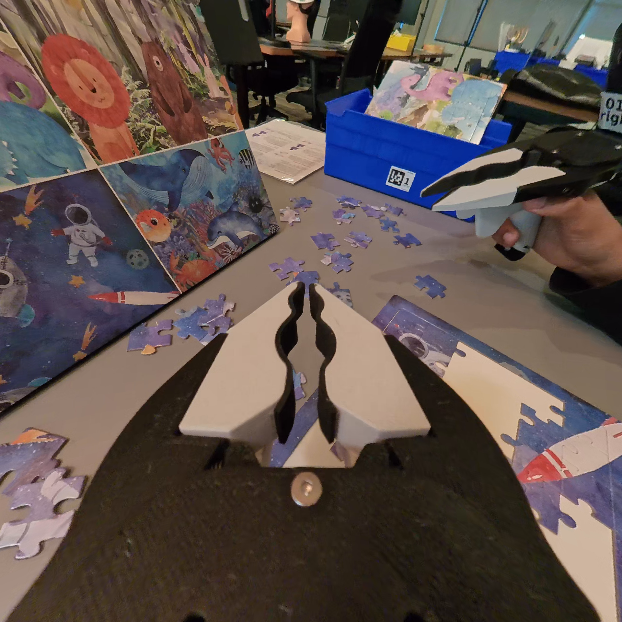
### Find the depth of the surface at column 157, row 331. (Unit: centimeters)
22.0 cm, roughly.

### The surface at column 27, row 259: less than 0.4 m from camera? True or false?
true

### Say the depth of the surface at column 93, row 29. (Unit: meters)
Maybe 0.179 m.

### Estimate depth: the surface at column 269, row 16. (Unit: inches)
It's roughly 70.8 in from the lens.

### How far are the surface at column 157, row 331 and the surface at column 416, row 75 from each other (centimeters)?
65.3 cm or so.

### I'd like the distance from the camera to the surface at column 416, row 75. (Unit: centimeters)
Maybe 51.1 cm.

